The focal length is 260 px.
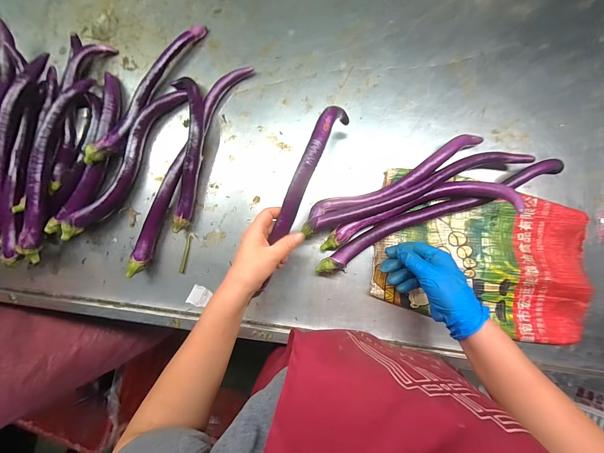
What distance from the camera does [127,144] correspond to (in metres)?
0.462

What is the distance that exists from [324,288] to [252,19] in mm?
510

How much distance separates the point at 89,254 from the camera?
488 mm

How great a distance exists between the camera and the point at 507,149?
427 mm

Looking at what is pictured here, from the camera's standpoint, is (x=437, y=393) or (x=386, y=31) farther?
(x=386, y=31)

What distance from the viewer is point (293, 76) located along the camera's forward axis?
47.2cm

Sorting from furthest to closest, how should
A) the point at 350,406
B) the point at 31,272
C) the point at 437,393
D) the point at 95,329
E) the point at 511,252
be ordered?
the point at 95,329, the point at 31,272, the point at 511,252, the point at 437,393, the point at 350,406

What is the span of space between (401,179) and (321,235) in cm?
15.8

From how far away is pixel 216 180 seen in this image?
0.476 meters

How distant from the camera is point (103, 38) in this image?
51.5 cm

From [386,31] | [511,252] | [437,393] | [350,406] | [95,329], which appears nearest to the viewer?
[350,406]

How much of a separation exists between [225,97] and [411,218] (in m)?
0.392

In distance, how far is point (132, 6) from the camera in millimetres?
510

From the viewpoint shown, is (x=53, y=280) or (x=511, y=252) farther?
(x=53, y=280)

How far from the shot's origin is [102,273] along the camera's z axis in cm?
48.6

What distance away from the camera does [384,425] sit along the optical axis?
18.3cm

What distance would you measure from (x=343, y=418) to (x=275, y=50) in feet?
1.797

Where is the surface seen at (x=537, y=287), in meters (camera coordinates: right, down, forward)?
(0.360, 0.093, 0.399)

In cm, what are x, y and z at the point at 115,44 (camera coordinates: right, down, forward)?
(-36.1, -35.3, 50.6)

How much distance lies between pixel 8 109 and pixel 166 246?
35.5 cm

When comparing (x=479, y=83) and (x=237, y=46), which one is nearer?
(x=479, y=83)

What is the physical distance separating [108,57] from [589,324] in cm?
94.6

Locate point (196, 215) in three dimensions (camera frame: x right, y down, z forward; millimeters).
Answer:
(-190, -21, 471)
